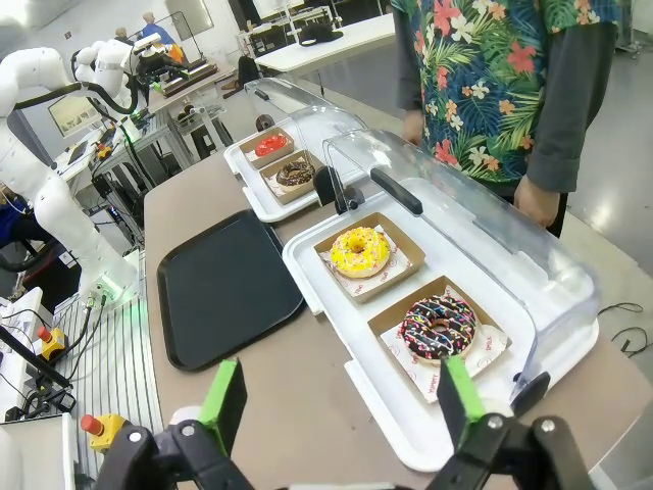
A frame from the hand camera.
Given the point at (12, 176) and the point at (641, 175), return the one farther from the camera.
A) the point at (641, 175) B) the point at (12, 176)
A
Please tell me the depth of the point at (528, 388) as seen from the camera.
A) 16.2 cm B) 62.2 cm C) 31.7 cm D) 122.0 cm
C
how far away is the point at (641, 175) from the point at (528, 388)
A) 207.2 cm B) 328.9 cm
A
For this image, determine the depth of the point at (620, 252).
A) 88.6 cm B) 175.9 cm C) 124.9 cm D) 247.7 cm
C
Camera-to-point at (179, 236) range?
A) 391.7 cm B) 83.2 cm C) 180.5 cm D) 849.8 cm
B
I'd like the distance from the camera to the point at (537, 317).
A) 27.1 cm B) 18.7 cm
A
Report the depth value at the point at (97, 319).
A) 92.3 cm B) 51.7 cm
A
